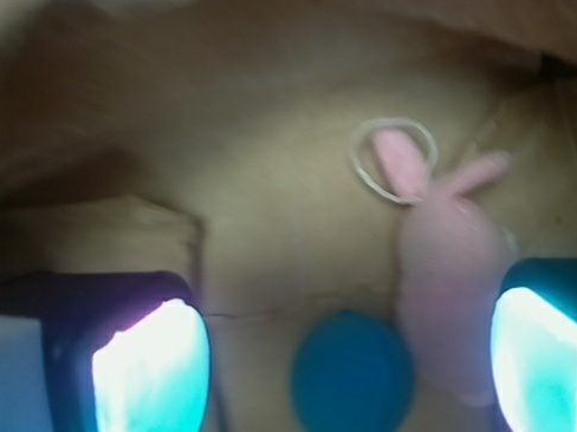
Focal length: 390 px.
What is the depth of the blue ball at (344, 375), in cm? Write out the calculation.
Real size ≈ 3.8 cm
Endpoints: (290, 375), (414, 375)
Apparent size = 414 - 290 = 124 px
Distance = focal length · real size / apparent size = 390 · 3.8 / 124 = 12.0 cm
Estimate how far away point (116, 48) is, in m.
0.11
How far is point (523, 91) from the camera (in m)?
0.14
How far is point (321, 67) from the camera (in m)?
0.14
